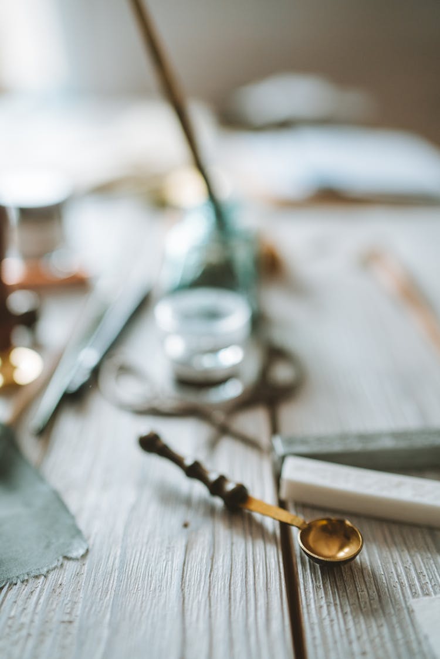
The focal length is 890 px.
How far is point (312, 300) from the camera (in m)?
0.514
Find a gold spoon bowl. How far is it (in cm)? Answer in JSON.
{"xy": [330, 540], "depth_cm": 31.3}
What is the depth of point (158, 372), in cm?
42.3
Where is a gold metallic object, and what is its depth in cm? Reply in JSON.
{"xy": [236, 495], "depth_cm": 32.6}
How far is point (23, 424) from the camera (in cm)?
37.9
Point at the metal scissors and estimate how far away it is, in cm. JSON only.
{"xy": [179, 404], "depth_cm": 39.2}
